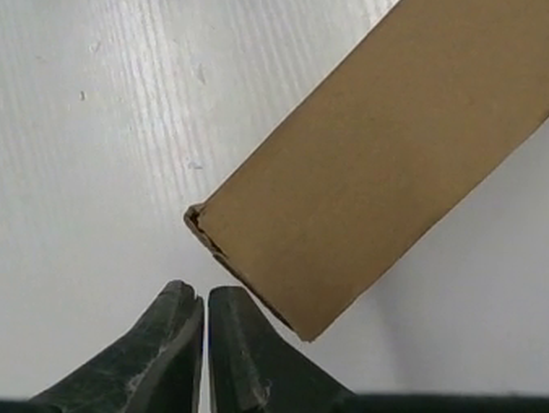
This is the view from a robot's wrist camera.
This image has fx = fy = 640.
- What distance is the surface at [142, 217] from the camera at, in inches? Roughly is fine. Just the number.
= 11
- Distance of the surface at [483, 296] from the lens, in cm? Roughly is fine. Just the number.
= 27
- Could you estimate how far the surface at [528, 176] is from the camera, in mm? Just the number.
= 264
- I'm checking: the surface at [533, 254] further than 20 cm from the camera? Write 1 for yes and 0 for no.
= 1
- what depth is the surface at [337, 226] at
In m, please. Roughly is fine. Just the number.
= 0.18
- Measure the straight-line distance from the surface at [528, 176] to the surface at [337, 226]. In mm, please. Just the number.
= 119
